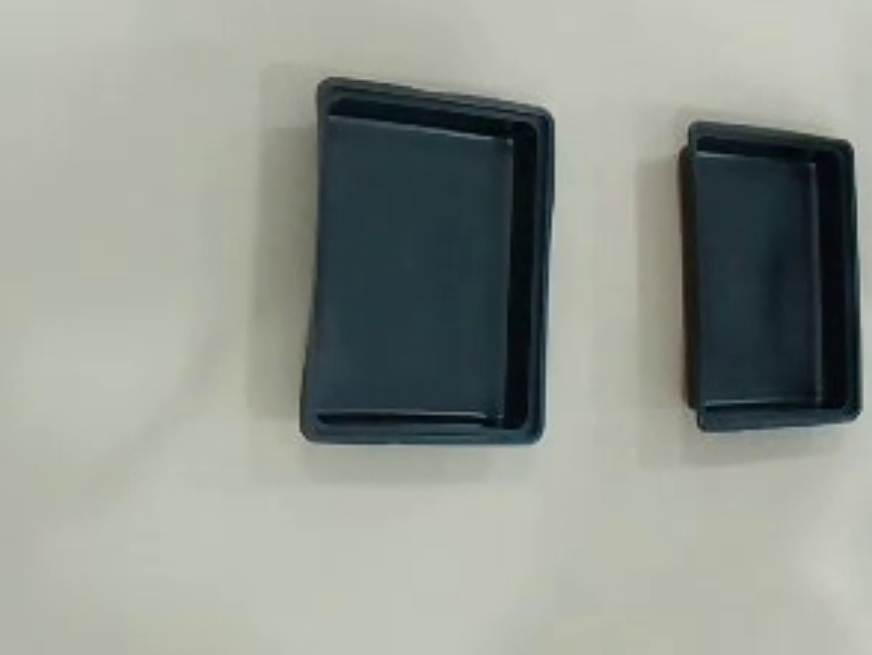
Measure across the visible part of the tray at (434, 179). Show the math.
Real size ≈ 12.9 cm
Opposite edges: (315, 260), (547, 270)
Apparent size = √((547 − 315)² + (270 − 260)²) = 232 px
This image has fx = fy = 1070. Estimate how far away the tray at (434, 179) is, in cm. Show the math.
Depth = focal length × real size ÷ apparent size = 1070 × 12.9 ÷ 232 = 59.5 cm
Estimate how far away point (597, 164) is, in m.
0.625
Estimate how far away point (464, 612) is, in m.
0.619
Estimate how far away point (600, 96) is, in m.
0.621
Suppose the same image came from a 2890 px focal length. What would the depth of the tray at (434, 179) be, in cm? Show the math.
Depth = focal length × real size ÷ apparent size = 2890 × 12.9 ÷ 232 = 160.7 cm
